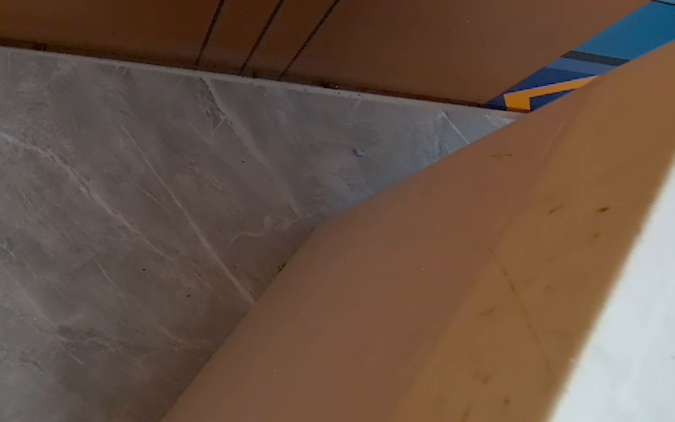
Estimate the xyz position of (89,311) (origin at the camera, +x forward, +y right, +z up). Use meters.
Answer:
(0.322, -0.160, -0.061)

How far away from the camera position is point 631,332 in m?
0.121

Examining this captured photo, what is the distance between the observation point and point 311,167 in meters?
0.419

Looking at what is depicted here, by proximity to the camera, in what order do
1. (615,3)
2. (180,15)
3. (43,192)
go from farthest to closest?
(615,3) → (180,15) → (43,192)

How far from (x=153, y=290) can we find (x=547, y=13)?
325mm

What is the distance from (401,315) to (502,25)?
0.958 feet

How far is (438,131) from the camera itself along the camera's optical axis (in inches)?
19.00

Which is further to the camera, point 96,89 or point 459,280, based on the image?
point 96,89

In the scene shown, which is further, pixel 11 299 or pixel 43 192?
pixel 43 192

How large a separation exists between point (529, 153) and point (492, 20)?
0.231 meters

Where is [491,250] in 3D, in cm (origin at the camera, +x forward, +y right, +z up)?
(16.5, 4.2, -1.0)

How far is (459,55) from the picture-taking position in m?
0.439

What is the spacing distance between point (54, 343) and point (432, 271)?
0.811 ft

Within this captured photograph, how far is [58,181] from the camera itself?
0.329m

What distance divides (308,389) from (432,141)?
0.322 metres

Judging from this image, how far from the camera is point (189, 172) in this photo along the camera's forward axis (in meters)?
0.372

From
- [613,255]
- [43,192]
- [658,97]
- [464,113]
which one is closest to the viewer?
[613,255]

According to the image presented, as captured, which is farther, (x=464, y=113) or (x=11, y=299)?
(x=464, y=113)

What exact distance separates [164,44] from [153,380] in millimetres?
221

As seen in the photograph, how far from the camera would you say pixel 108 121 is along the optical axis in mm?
352

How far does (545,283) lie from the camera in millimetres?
136

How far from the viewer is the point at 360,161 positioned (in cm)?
44.1

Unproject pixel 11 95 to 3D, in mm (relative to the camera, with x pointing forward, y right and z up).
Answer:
(325, -220, 73)
